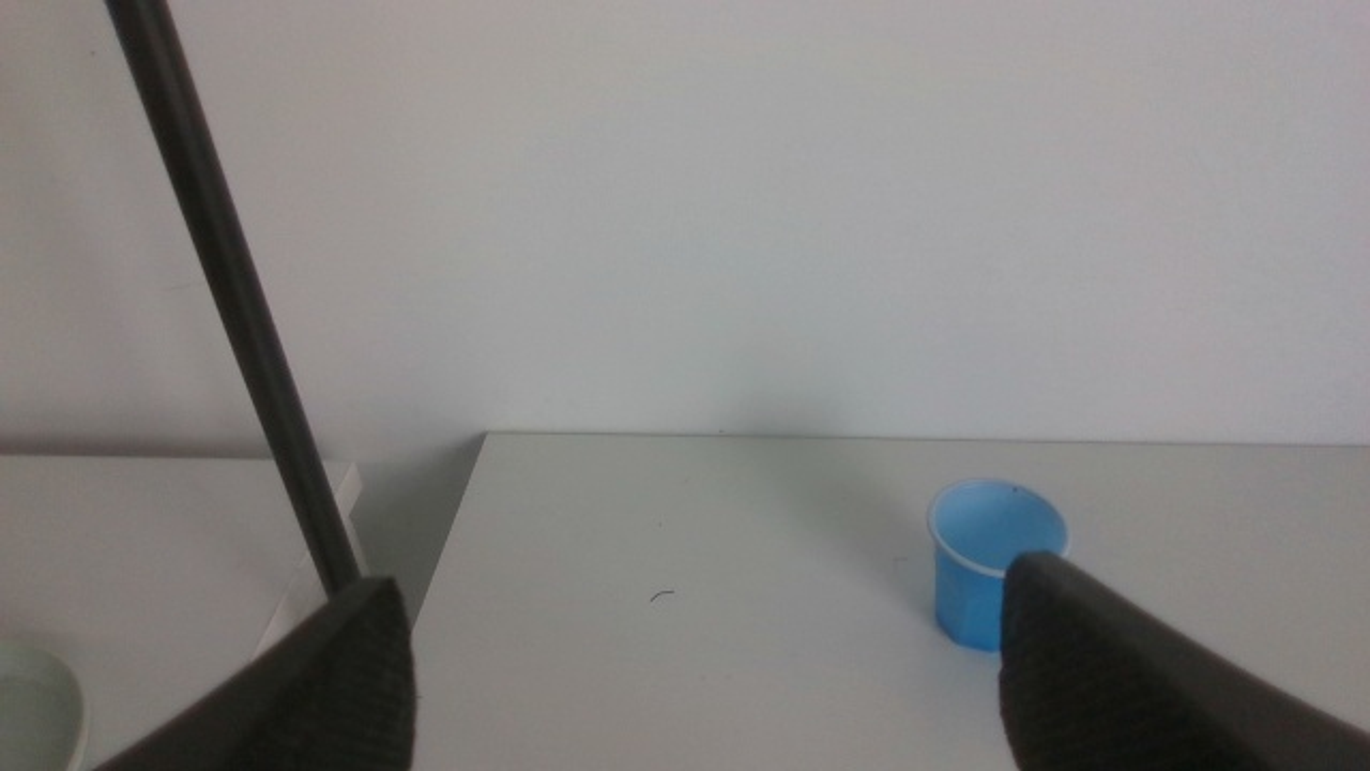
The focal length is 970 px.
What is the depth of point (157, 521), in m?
0.651
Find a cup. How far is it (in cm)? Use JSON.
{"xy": [992, 521], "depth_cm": 52.9}
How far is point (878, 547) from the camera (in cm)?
60.2
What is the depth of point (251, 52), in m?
0.557
